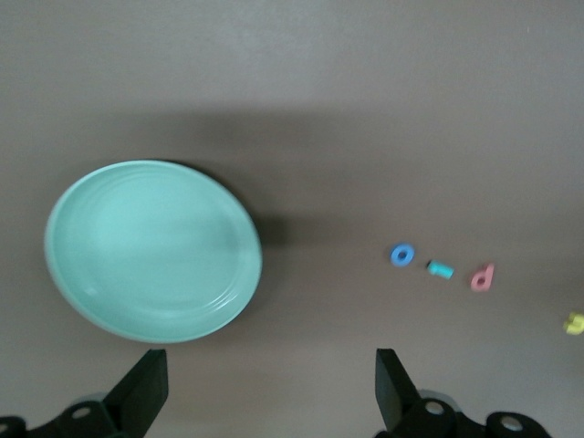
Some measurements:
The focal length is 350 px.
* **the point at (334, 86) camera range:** 32.0 cm
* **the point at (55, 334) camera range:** 39.6 cm
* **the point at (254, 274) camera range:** 36.0 cm
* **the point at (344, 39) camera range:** 30.6 cm
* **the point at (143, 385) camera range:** 12.7 cm
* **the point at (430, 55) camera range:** 31.7 cm
